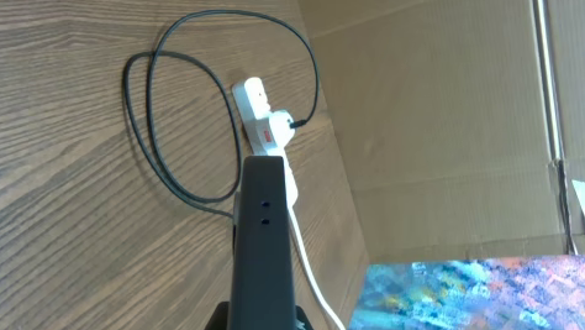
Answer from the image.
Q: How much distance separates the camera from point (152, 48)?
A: ~44.8 centimeters
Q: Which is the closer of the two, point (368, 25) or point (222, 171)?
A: point (222, 171)
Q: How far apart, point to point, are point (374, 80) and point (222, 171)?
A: ~51.1 centimeters
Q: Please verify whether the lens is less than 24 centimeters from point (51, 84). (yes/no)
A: no
